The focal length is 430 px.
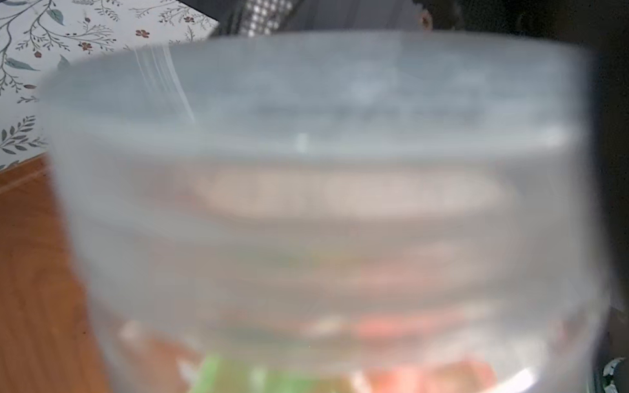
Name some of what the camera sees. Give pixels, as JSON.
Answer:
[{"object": "clear jar", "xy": [324, 239]}]

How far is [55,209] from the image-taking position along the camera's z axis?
37.5cm

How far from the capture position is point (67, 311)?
326mm

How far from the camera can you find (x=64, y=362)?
1.002 feet

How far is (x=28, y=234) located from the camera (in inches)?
13.98

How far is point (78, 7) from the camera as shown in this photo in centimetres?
56.0
